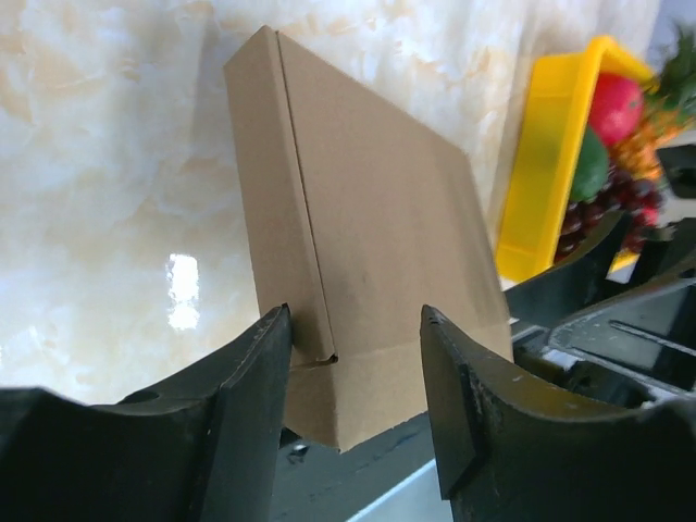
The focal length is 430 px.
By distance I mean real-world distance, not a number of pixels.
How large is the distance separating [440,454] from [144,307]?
0.545 feet

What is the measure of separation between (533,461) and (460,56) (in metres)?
0.336

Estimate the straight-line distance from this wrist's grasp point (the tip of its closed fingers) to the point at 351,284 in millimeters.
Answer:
15

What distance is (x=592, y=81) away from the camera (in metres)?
0.360

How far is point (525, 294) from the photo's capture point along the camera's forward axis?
0.307 m

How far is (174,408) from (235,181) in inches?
7.24

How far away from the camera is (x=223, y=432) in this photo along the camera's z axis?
0.072 metres

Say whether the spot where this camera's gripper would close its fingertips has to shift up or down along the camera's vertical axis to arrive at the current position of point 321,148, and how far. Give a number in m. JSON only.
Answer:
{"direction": "up", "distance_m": 0.064}

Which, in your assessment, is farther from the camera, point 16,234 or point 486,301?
point 486,301

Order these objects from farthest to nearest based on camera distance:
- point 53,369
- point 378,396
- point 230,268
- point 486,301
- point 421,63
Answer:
point 421,63, point 486,301, point 230,268, point 53,369, point 378,396

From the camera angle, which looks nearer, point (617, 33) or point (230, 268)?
point (230, 268)

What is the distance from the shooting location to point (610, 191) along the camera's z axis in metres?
0.450

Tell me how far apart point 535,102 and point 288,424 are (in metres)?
0.386

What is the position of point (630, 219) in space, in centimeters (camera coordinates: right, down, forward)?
(20.5, -3.2, 31.2)

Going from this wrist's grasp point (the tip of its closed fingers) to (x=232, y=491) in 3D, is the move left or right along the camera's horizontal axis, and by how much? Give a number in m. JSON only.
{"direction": "left", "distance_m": 0.023}

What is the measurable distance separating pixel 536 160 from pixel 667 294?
0.700 ft

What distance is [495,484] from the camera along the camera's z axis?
68 millimetres

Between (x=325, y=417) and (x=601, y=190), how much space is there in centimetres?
43.1

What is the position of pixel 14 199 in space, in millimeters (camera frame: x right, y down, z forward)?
(-133, -24, 165)

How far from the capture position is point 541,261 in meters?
0.410

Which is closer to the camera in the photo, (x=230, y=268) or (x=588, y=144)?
(x=230, y=268)

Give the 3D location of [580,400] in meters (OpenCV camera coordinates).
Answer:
(0.037, 0.023, 0.069)

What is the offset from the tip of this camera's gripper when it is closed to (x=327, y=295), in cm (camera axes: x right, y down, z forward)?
(-1.0, -0.8, -0.2)

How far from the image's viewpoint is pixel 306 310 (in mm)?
146

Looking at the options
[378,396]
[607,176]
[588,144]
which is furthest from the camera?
[607,176]

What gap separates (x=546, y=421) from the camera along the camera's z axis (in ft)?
0.159

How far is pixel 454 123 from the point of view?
1.136 feet
